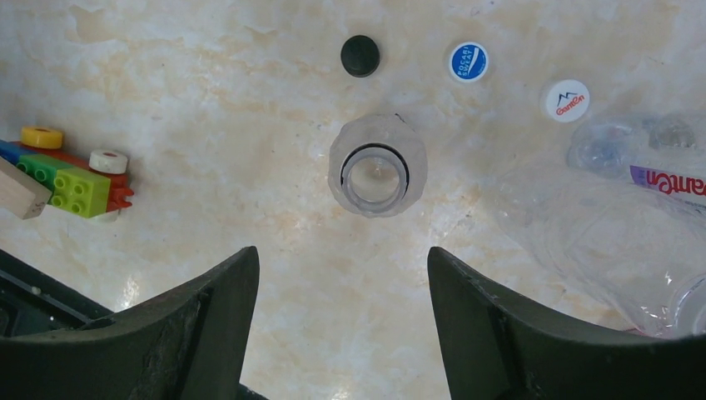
- Turning the picture a quarter turn counterclockwise, is the black cap at x=360, y=56 then above or below the blue cap at x=468, y=62?
- below
- Would turning the camera left swing it toward or away from the blue cap at x=468, y=62?
- away from
- In normalised coordinates running from -1 at the right edge to +1 at the left edge, is the white cap at x=565, y=100's horizontal coordinate negative or positive?
- negative
- Wedging a spacer between the white cap at x=565, y=100 and the black cap at x=360, y=56, should it be placed just left or right of the black cap at x=360, y=56 in the image?
- right
